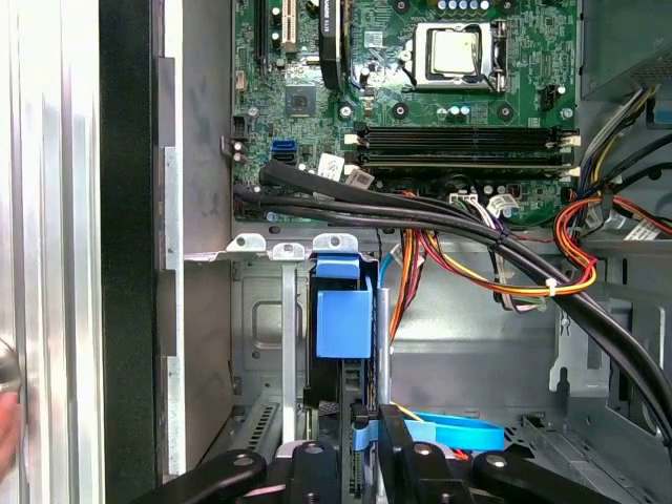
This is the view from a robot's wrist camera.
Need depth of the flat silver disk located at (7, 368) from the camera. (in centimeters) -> About 32.1 centimeters
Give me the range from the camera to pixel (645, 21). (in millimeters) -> About 240 millimeters
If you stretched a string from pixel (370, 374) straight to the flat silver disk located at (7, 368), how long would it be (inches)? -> About 12.3 inches
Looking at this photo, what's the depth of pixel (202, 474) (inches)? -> About 3.8 inches
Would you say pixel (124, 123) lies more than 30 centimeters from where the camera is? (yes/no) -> No
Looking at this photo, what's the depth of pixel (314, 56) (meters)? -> About 0.296 meters
